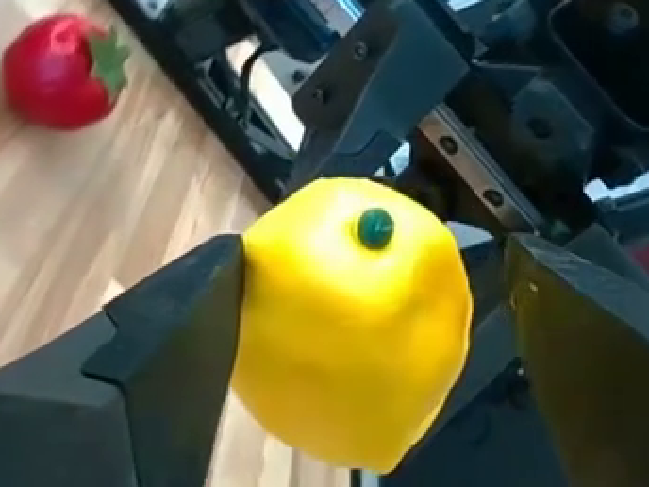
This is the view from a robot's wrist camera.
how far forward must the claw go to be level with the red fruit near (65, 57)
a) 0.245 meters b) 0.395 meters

a

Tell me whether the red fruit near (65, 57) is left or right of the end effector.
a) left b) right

a

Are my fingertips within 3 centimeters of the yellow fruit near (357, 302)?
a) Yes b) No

a

